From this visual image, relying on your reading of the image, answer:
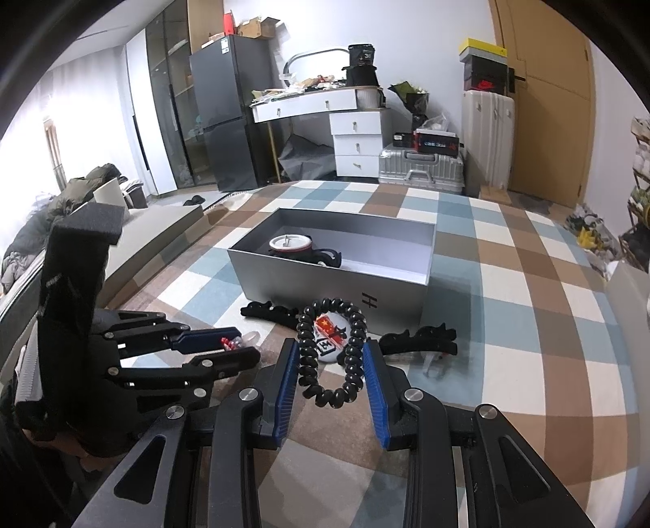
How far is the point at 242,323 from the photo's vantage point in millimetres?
235

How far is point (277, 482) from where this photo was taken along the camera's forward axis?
12.2 centimetres

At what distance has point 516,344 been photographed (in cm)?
17.9

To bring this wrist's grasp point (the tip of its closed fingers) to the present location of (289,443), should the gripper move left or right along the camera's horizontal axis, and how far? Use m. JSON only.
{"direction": "left", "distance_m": 0.030}

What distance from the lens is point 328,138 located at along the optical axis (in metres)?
1.872

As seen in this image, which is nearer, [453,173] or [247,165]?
[453,173]

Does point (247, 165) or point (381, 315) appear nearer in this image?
point (381, 315)

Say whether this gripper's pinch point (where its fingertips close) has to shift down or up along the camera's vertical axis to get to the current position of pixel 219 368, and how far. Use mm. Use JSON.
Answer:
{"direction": "down", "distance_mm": 19}

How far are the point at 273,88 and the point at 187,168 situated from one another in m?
1.221

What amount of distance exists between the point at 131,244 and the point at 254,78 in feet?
6.394

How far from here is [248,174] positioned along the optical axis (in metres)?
1.853

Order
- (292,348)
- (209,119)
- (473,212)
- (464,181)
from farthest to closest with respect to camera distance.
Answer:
(209,119)
(464,181)
(473,212)
(292,348)

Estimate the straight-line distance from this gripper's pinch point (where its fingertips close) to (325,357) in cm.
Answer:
6.8

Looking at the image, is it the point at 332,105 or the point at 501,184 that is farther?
the point at 332,105

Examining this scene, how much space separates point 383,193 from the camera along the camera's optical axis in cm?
46.0

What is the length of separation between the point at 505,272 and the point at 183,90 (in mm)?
2728

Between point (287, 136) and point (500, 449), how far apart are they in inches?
92.87

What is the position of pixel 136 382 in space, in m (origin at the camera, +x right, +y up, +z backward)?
(-0.108, -0.055, -0.098)

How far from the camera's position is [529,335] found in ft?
0.598

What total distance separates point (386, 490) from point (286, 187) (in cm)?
55.9

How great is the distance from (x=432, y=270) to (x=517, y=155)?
1926 mm

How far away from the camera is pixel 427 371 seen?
177mm

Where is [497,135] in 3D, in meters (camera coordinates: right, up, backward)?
(0.932, 0.826, -1.006)

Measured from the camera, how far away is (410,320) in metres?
0.185

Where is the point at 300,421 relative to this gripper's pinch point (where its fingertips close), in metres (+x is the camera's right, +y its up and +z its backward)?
(-0.024, -0.063, -0.028)

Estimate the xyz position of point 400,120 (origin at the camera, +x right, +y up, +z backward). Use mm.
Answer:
(509, 1209, -1547)

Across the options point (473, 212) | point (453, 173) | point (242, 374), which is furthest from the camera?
point (453, 173)
